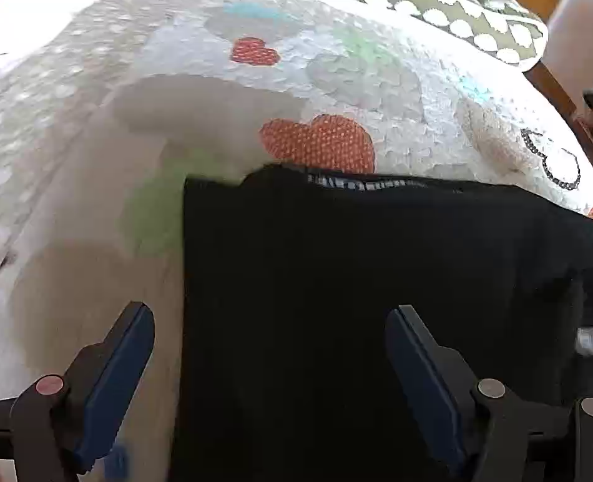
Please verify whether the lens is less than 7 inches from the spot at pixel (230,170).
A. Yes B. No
B
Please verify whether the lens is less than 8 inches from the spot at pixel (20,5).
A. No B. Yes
A
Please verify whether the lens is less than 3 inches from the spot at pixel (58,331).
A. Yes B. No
B
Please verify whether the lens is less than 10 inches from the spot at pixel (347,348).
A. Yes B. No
A
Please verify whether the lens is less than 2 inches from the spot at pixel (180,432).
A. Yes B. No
B
